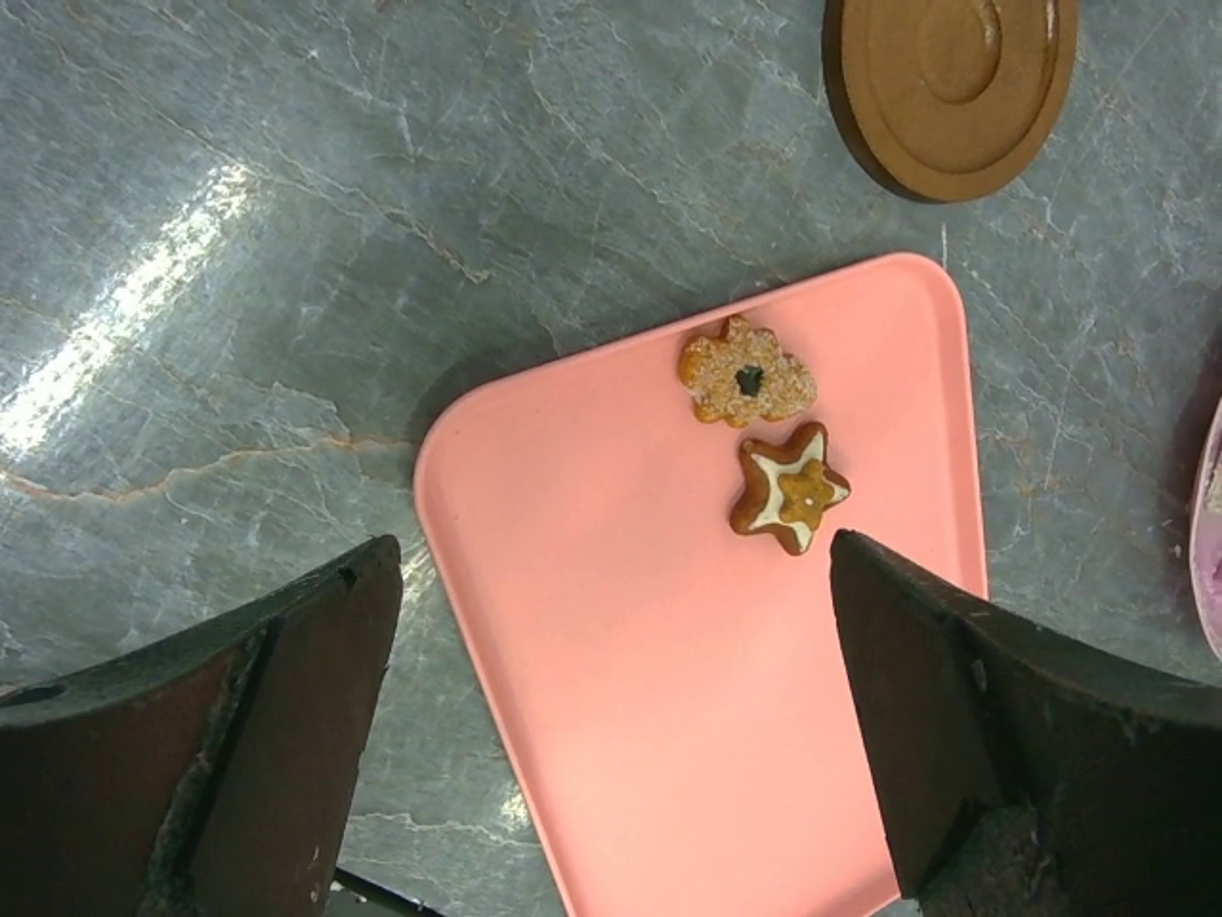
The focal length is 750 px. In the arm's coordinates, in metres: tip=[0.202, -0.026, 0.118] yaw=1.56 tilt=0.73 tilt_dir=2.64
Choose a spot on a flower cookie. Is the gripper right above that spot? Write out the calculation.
Flower cookie: pixel (739, 381)
Spot straight below the gripper: (487, 451)
Offset right in the picture ≈ 0.088 m
Offset up in the picture ≈ 0.020 m
Picture right, in the arm's axes = (cos(yaw), sin(yaw)) = (cos(1.56), sin(1.56)) = (0.011, 1.000)
Picture up, in the arm's axes = (-sin(yaw), cos(yaw)) = (-1.000, 0.011)
Move = offset right · picture right + offset up · picture up = 0.088 · (0.011, 1.000) + 0.020 · (-1.000, 0.011) = (-0.019, 0.088) m
Target = tip + move = (0.202, -0.026) + (-0.019, 0.088) = (0.183, 0.062) m
Length of the move = √((-0.019)² + 0.088²) = 0.090 m
Lined up (within 0.02 m)? 0.090 ≥ 0.02, so no
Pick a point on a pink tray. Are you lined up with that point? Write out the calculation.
Pink tray: pixel (655, 650)
Spot straight below the gripper: (487, 451)
Offset right in the picture ≈ 0.062 m
Offset up in the picture ≈ -0.085 m
Picture right, in the arm's axes = (cos(yaw), sin(yaw)) = (cos(1.56), sin(1.56)) = (0.011, 1.000)
Picture up, in the arm's axes = (-sin(yaw), cos(yaw)) = (-1.000, 0.011)
Move = offset right · picture right + offset up · picture up = 0.062 · (0.011, 1.000) + (-0.085) · (-1.000, 0.011) = (0.086, 0.061) m
Target = tip + move = (0.202, -0.026) + (0.086, 0.061) = (0.288, 0.035) m
Length of the move = √(0.086² + 0.061²) = 0.105 m
Lined up (within 0.02 m)? 0.105 ≥ 0.02, so no
